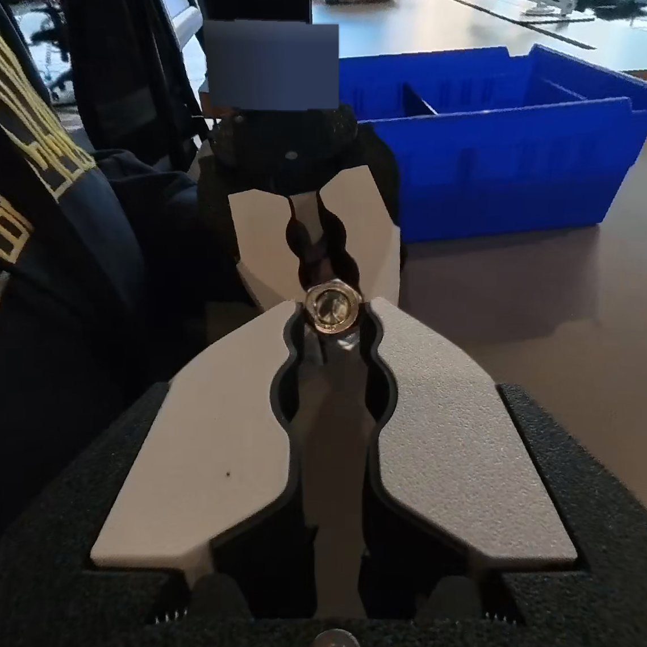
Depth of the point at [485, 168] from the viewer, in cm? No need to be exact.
34 cm
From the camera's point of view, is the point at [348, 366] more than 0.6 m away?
No
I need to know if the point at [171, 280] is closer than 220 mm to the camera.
No
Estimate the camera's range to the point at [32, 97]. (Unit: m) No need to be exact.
0.25 m
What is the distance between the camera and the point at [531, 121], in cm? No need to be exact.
32 cm
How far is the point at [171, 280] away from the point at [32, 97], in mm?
128 mm
